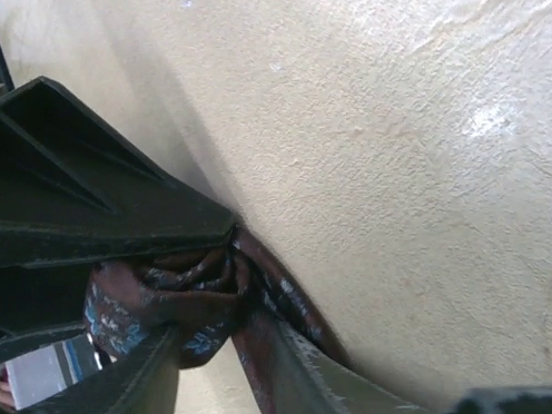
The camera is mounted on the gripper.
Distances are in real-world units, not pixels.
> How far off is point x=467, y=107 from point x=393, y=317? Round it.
5 cm.
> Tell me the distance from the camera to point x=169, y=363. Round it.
13 cm.
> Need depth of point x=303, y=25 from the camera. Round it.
13 cm.
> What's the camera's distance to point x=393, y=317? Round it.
12 cm.
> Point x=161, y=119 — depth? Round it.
20 cm.
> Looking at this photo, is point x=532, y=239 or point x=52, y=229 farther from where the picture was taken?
Point x=52, y=229.
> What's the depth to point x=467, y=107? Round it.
10 cm.
